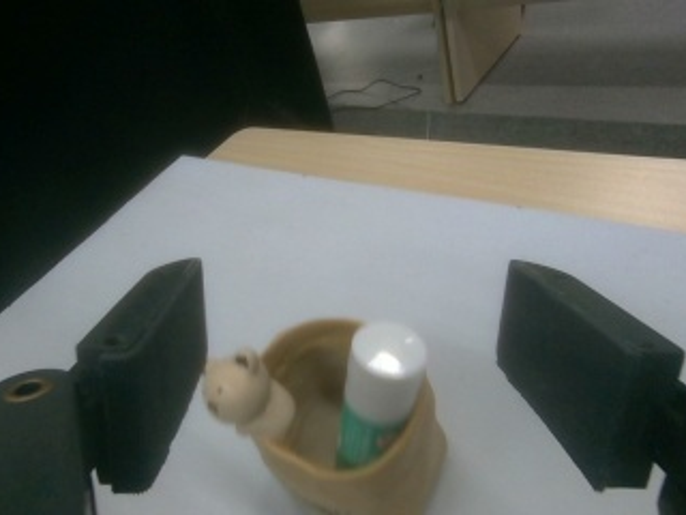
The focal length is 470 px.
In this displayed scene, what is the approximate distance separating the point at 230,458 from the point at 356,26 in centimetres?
277.2

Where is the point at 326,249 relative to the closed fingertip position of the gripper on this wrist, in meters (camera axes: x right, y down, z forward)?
(-0.014, -0.012, 0.247)

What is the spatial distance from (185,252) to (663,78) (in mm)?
1702

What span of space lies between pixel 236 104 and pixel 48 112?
1.561 ft

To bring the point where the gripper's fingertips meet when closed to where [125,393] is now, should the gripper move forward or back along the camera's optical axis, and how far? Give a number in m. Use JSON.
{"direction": "back", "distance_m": 0.049}

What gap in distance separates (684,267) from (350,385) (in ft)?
0.71

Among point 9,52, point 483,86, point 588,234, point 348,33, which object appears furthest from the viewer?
point 348,33

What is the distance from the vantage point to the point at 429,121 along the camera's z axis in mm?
1727

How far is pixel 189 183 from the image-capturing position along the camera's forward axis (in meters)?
0.49

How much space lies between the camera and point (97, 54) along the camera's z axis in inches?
37.42

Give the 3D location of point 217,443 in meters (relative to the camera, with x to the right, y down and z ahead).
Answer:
(-0.073, 0.108, 0.266)

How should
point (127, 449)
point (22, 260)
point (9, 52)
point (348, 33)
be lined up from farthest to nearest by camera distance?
point (348, 33) > point (22, 260) > point (9, 52) > point (127, 449)

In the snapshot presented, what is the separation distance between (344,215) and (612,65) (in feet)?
5.59

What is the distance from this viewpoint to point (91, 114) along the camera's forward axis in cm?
96.6

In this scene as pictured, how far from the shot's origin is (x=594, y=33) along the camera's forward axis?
1.86 m

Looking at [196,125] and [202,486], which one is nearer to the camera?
[202,486]

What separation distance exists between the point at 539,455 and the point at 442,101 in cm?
174.3

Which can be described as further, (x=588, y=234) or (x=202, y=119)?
(x=202, y=119)

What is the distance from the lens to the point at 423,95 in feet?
6.15

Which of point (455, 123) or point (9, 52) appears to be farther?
point (455, 123)

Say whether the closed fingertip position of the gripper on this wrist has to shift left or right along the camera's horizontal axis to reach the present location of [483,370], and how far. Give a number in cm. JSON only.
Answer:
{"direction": "right", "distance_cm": 7.4}

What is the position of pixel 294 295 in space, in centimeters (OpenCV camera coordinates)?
(-3.5, 2.7, 33.4)

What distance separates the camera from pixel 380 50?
2308mm

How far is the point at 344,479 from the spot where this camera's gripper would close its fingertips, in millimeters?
82

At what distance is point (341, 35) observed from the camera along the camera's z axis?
102.95 inches

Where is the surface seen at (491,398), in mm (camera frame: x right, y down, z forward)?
(76, 72, 245)

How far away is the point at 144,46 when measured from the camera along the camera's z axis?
1024 mm
